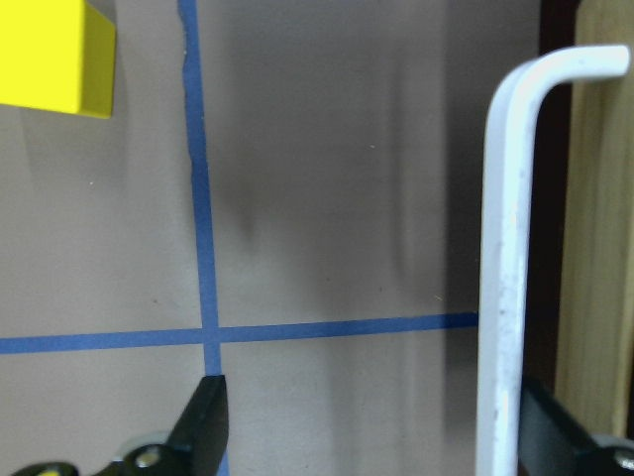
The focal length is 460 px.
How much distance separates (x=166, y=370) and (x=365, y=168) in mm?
177

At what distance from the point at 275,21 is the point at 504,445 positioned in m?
0.231

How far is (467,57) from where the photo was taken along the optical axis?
275 millimetres

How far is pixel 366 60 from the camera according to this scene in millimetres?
268

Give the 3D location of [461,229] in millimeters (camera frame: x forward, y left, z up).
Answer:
(299, -87, 5)

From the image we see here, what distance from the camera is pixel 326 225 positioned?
287 mm

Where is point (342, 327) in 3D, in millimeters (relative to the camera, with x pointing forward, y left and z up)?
(302, -11, -59)

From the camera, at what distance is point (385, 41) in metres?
0.267

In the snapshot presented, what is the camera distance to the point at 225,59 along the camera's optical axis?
257 mm

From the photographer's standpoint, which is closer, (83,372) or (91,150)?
(91,150)

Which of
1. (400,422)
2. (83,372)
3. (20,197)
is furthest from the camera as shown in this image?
(400,422)

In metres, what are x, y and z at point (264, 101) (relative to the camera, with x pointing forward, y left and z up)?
(0.265, 0.034, 0.077)

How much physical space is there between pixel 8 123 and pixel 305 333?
20.7 centimetres

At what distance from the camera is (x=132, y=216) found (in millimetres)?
269

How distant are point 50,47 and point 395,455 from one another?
0.318m

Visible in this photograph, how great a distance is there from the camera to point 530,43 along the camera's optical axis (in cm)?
27.8

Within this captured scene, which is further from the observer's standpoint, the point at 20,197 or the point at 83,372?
the point at 83,372

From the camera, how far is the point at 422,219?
0.294 m

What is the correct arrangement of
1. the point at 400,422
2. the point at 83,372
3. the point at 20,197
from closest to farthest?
the point at 20,197
the point at 83,372
the point at 400,422

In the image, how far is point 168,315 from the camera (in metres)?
0.285

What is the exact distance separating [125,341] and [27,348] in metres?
0.056

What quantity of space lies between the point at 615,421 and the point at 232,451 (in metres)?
0.239

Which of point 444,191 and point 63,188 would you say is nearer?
point 63,188
